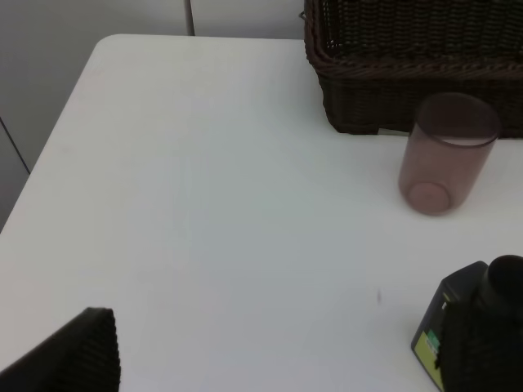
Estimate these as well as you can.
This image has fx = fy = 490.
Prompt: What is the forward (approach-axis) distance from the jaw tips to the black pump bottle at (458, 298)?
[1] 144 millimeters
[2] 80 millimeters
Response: 1

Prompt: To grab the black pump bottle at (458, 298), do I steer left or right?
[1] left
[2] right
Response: 2

